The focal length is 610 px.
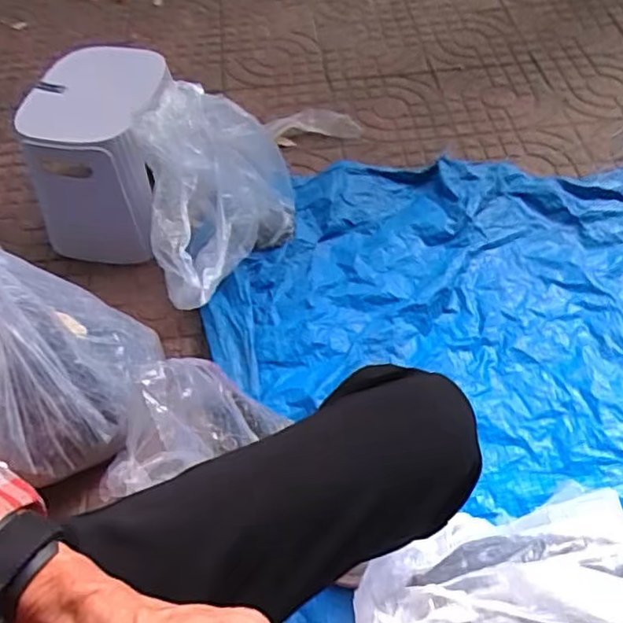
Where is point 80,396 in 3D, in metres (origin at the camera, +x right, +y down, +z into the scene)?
(-0.290, 0.106, 0.770)

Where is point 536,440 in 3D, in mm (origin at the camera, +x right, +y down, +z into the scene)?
(330, 190, 900)

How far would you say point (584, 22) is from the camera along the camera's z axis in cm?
162.6

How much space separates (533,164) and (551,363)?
1.691ft

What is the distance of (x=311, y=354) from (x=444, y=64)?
2.996 feet

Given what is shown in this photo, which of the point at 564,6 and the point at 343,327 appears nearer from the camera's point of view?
the point at 343,327

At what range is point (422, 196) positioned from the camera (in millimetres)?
1204

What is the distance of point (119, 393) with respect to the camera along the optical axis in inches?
32.05

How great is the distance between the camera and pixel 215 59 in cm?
154.5

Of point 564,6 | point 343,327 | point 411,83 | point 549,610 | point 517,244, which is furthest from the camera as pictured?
point 564,6

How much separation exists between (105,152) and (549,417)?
0.807 meters

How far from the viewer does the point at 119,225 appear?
1194 mm

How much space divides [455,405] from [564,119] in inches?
45.25

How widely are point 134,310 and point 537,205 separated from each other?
76.6 centimetres

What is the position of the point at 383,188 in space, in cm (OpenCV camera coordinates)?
(14.1, -24.0, 119.7)

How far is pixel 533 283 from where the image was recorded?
1066mm

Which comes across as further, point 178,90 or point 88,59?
point 88,59

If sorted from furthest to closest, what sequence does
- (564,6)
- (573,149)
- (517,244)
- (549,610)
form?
1. (564,6)
2. (573,149)
3. (517,244)
4. (549,610)

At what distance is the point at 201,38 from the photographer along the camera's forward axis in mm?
1588

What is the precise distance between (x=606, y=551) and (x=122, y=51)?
104.8 cm

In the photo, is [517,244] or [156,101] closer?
[156,101]

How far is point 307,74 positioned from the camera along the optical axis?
1508mm

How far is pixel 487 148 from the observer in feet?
4.336
